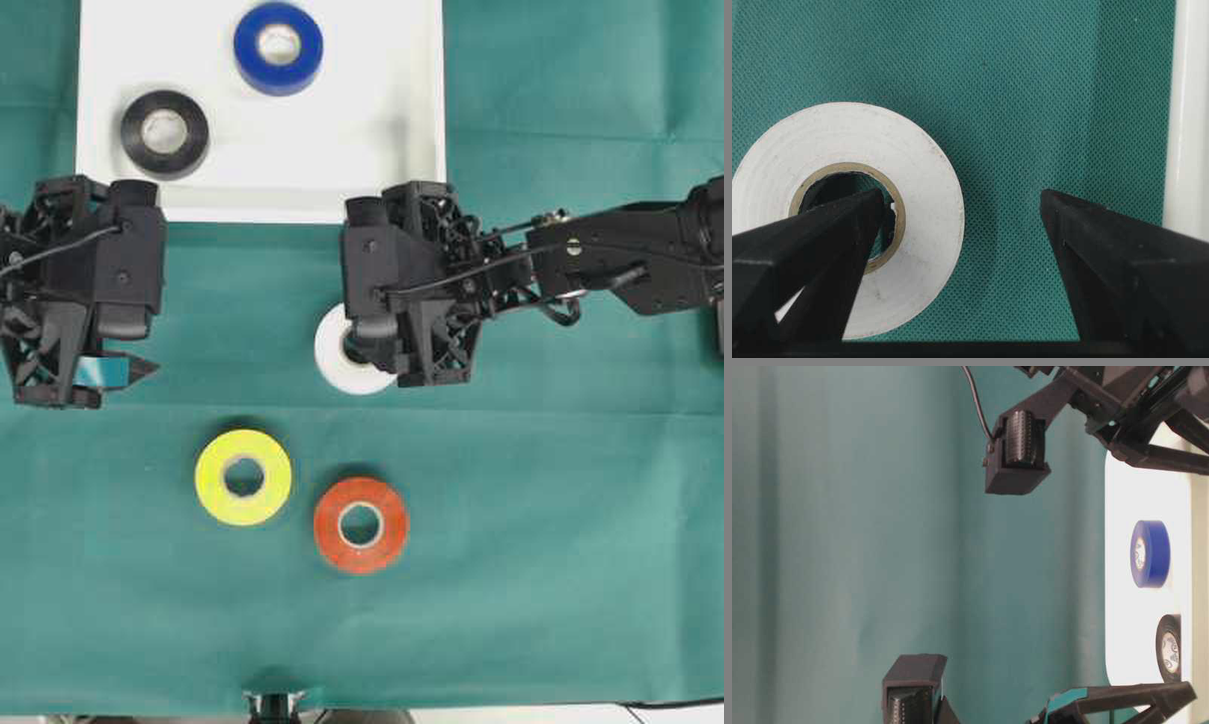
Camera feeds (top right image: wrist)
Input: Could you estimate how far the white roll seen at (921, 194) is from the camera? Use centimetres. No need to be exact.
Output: 16 centimetres
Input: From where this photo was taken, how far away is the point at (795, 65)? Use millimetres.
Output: 174 millimetres
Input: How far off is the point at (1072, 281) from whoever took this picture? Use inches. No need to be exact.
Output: 5 inches
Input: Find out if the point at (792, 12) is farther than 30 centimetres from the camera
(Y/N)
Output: N
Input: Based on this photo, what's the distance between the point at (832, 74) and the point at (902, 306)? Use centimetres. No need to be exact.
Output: 9 centimetres
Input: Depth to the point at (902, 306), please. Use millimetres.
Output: 156 millimetres
